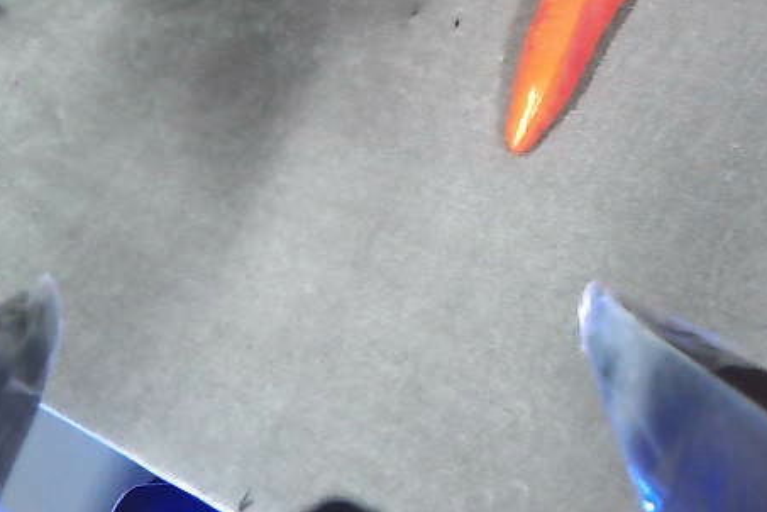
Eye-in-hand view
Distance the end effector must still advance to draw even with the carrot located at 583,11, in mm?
229 millimeters
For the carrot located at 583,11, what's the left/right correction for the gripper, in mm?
right 116 millimeters
